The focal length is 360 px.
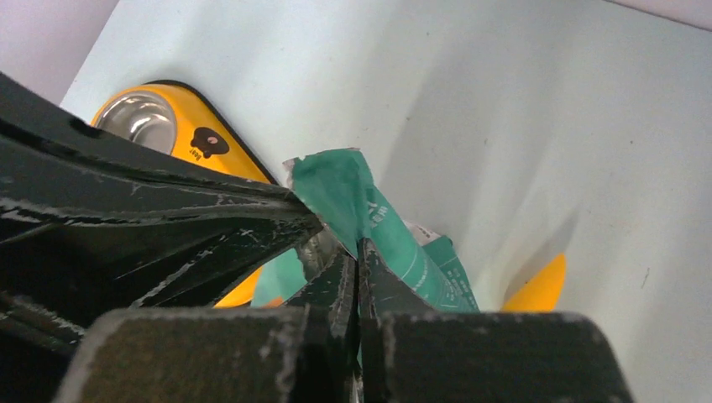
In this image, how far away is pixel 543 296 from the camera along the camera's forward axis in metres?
0.376

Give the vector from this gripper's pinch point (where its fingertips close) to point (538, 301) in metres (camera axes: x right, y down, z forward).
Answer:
(0.189, 0.087, 0.228)

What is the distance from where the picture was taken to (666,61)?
1.463ft

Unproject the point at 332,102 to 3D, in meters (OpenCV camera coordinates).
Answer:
(-0.036, -0.142, 0.505)

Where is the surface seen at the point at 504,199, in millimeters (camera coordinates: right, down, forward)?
(182, -5, 451)

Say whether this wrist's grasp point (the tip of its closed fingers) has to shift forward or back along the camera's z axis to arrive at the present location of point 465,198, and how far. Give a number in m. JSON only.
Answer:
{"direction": "forward", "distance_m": 0.309}

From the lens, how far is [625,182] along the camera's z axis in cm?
43.2

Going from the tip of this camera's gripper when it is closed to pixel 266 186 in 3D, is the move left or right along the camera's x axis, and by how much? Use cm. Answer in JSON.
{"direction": "left", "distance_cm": 3.3}

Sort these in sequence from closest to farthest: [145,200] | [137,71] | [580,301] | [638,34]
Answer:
[145,200], [580,301], [638,34], [137,71]

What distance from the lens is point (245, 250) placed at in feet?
0.431

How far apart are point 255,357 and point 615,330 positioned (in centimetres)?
50.3

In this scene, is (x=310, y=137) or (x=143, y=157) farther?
(x=310, y=137)

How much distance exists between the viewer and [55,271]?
94mm

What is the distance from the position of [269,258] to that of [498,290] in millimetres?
370

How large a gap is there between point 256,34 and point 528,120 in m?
0.408

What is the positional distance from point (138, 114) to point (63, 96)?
225 mm

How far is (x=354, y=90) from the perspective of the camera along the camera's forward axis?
503mm

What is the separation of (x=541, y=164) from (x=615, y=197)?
0.092 m

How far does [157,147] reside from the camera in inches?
20.72

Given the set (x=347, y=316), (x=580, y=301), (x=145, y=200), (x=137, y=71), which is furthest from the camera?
(x=137, y=71)

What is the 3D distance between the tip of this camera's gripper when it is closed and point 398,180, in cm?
33.3

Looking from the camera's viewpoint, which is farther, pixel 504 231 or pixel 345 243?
pixel 504 231

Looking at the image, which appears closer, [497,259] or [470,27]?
[497,259]

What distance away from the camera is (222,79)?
1.763 ft

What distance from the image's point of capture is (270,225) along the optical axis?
0.129 metres

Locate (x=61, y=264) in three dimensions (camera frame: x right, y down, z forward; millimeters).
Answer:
(-81, 17, 97)

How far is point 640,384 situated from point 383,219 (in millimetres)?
432
